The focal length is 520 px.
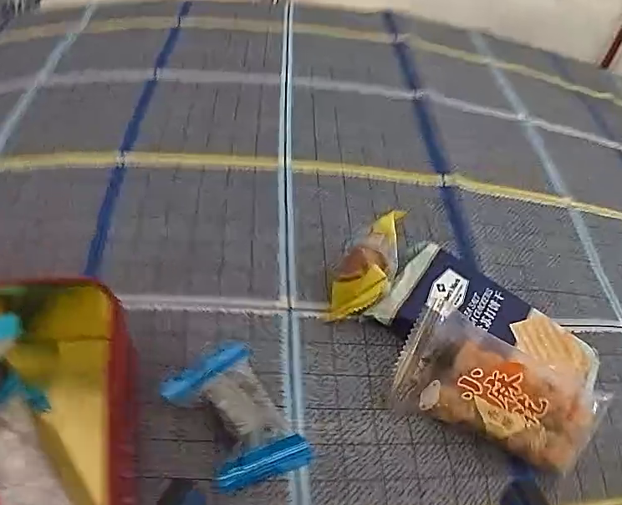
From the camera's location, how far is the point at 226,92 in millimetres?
375

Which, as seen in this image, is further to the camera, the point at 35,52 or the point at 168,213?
the point at 35,52

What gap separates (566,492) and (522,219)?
185mm

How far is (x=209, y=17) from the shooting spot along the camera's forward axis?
469 mm

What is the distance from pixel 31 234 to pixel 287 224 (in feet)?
0.490

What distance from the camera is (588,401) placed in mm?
202

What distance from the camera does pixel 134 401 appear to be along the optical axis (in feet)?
0.682

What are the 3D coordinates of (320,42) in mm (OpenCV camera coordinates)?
(5, -198, 454)

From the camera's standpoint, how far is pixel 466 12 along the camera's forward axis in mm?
635

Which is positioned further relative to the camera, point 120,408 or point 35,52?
point 35,52

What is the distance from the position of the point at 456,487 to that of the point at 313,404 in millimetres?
74

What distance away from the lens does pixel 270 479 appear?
0.195m

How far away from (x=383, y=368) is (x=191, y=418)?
0.092 metres

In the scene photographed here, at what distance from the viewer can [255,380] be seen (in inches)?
8.02

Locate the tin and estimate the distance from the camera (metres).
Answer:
(117,387), 0.168 metres

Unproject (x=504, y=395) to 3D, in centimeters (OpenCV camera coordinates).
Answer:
(8.4, 6.0, 20.6)

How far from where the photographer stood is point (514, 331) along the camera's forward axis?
0.244 metres

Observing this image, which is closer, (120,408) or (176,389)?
(120,408)
